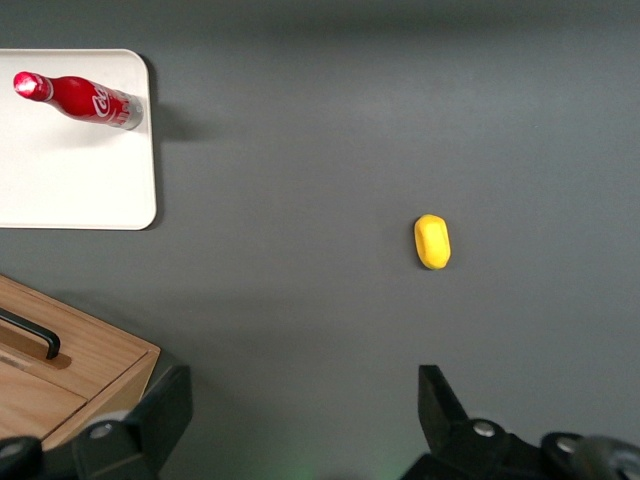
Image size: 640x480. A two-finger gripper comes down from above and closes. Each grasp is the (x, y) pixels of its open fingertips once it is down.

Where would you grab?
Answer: [[409, 244], [451, 236]]

